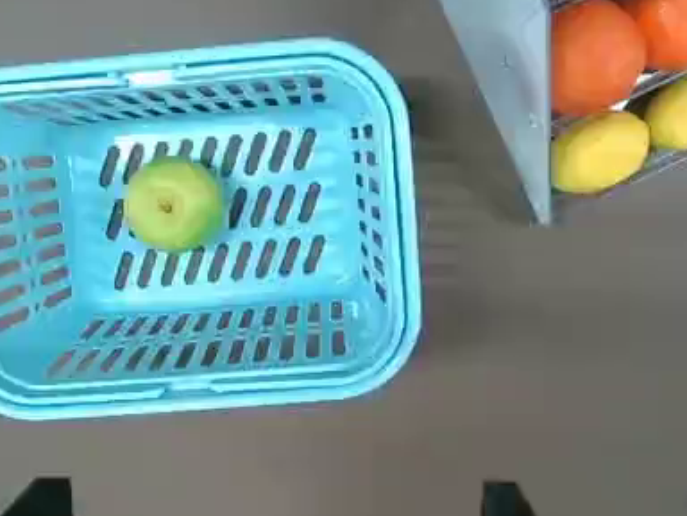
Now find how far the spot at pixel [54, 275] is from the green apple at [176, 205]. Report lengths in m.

0.128 meters

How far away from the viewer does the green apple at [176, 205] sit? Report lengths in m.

0.550 meters

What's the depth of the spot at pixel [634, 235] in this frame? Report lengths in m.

0.633 meters

